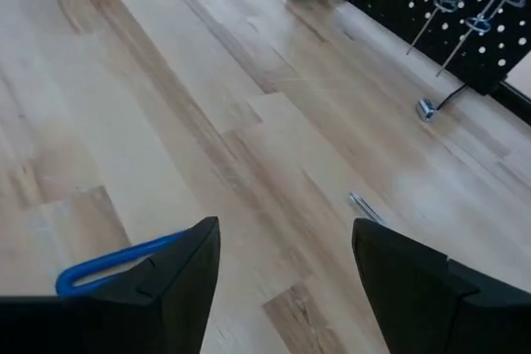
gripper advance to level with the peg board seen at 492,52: 288 millimetres
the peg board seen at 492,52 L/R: right
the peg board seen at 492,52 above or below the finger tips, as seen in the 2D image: above
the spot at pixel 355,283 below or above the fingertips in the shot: below
